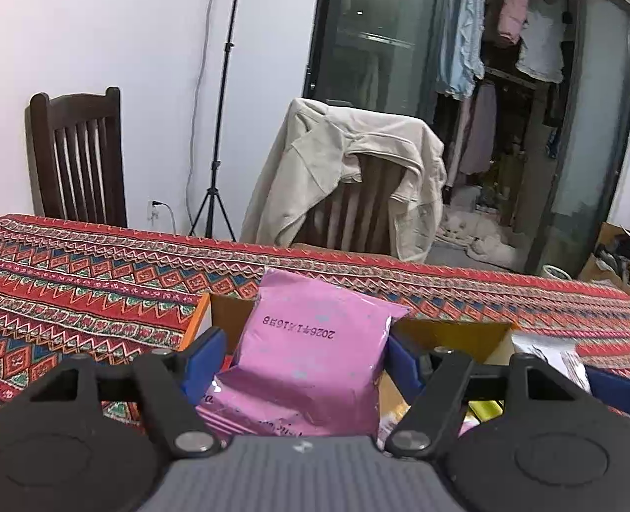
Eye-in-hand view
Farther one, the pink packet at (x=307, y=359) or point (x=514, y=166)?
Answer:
Point (x=514, y=166).
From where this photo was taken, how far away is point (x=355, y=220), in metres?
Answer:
1.174 metres.
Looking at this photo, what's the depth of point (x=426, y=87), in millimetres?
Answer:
1743 millimetres.
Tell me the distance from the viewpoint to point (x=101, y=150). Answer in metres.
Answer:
0.876 metres.
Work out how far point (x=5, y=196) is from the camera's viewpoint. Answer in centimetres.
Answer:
53.5 centimetres.
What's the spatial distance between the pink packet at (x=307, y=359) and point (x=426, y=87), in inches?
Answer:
76.6 inches.
